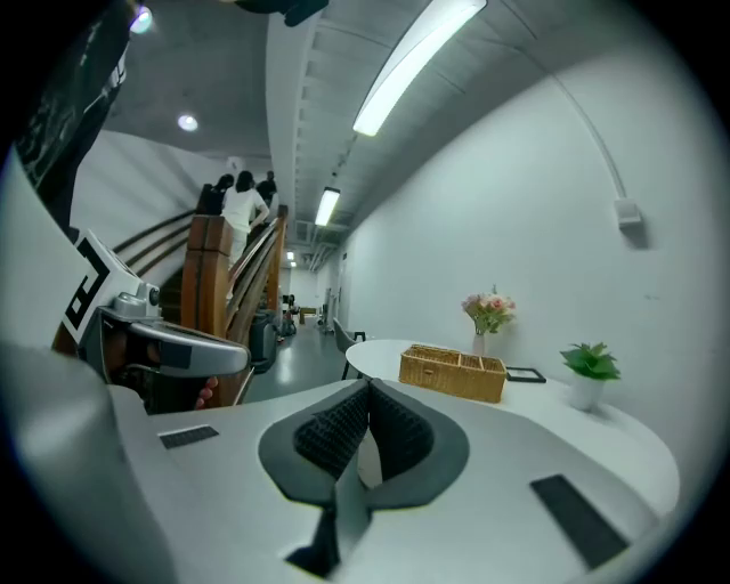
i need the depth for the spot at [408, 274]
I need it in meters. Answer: 1.45 meters
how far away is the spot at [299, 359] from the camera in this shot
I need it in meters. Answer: 2.48 meters
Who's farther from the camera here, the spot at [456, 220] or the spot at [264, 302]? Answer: the spot at [264, 302]
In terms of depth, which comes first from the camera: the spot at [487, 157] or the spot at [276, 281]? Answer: the spot at [487, 157]
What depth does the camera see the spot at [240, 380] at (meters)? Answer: 1.29 meters
